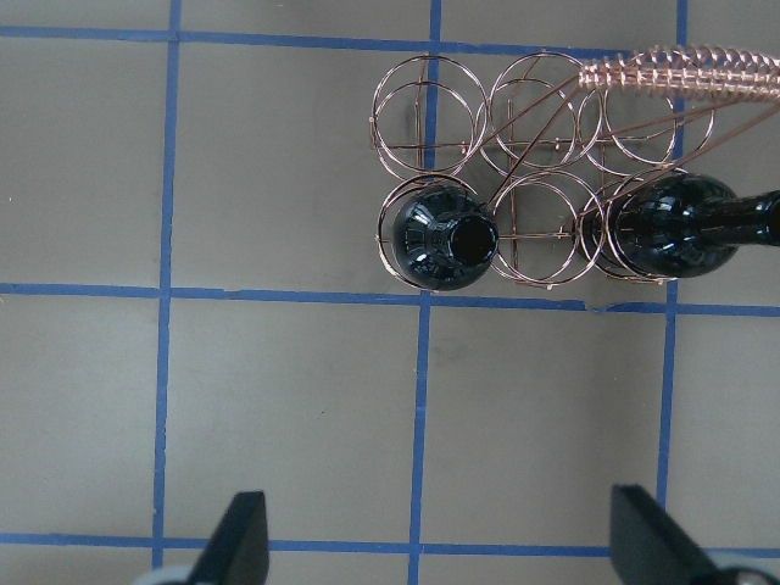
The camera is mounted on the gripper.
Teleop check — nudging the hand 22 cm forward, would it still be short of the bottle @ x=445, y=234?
No
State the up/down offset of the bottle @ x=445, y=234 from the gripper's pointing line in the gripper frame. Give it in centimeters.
7.6 cm up
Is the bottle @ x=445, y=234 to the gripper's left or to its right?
Right
